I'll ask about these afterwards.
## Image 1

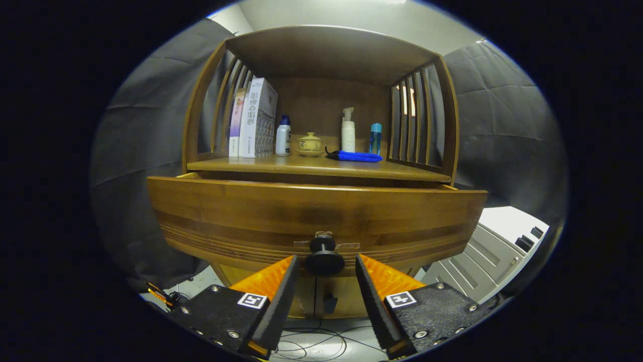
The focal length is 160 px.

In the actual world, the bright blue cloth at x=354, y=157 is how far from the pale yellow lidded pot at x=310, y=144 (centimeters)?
about 13.3 centimetres
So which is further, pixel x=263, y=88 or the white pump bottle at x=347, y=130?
the white pump bottle at x=347, y=130
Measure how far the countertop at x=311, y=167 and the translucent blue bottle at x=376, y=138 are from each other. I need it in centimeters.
about 33.5 centimetres
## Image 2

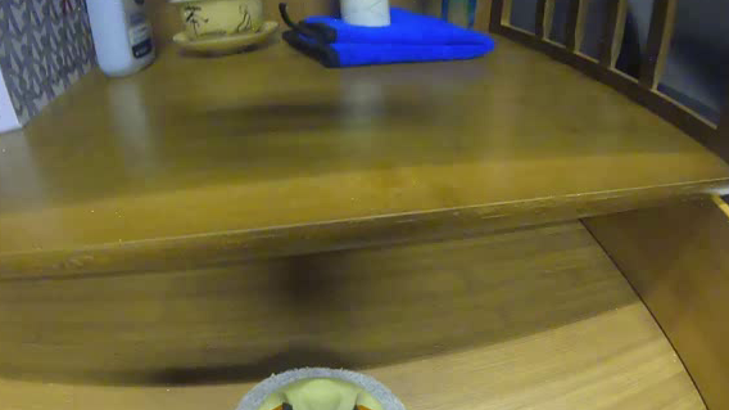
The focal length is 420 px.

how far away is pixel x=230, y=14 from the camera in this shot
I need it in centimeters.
about 27.2 centimetres
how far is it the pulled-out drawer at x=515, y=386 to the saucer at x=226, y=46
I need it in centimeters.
about 32.4 centimetres
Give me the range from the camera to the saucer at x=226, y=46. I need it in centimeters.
about 28.8 centimetres
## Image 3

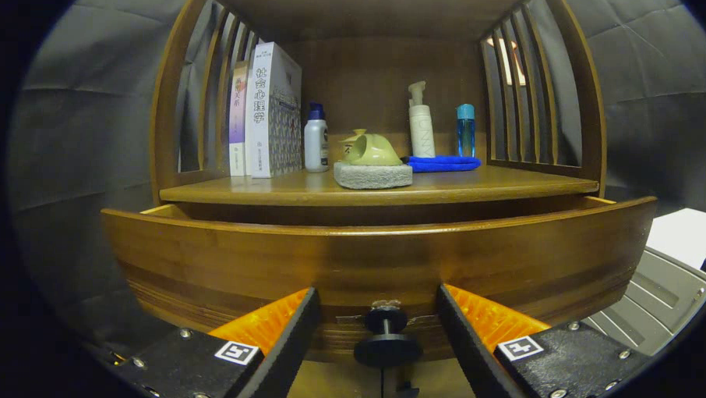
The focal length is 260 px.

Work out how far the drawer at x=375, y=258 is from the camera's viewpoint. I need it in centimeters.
about 14.6 centimetres
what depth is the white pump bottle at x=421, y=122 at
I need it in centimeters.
about 45.2 centimetres
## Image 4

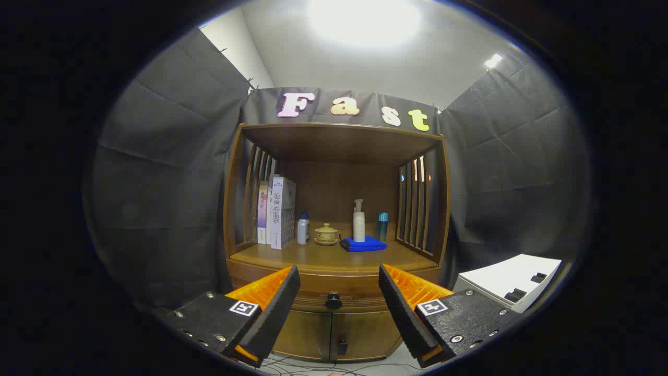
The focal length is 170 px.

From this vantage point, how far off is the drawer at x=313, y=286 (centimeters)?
about 32.2 centimetres
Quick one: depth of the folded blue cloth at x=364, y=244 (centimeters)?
about 53.4 centimetres
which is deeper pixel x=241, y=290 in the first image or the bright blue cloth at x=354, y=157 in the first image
the bright blue cloth at x=354, y=157 in the first image
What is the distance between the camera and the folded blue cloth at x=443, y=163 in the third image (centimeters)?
about 38.9 centimetres
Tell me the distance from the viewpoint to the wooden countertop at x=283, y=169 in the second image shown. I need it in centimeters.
about 15.5 centimetres
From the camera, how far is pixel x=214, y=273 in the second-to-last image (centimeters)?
about 15.8 centimetres
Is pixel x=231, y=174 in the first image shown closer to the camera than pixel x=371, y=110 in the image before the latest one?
yes
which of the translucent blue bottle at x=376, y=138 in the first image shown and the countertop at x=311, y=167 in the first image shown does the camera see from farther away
the translucent blue bottle
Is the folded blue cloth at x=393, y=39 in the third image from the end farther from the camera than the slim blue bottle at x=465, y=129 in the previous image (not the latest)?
no
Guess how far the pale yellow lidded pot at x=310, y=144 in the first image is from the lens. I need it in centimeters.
about 45.6 centimetres
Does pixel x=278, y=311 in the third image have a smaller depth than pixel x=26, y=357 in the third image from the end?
yes
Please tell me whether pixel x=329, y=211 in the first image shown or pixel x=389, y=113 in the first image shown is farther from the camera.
pixel x=389, y=113 in the first image shown
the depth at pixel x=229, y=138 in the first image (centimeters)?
about 38.4 centimetres
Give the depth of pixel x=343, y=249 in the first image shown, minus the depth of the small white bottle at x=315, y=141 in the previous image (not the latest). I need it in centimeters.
-27.3 centimetres
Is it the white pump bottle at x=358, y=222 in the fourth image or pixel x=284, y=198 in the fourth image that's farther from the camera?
the white pump bottle at x=358, y=222 in the fourth image
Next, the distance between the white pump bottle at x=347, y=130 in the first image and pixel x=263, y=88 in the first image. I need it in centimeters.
about 29.3 centimetres
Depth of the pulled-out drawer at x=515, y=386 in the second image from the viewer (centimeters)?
about 19.7 centimetres
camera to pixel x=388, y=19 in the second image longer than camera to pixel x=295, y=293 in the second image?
yes
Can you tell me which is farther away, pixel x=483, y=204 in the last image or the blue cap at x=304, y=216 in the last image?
pixel x=483, y=204 in the last image
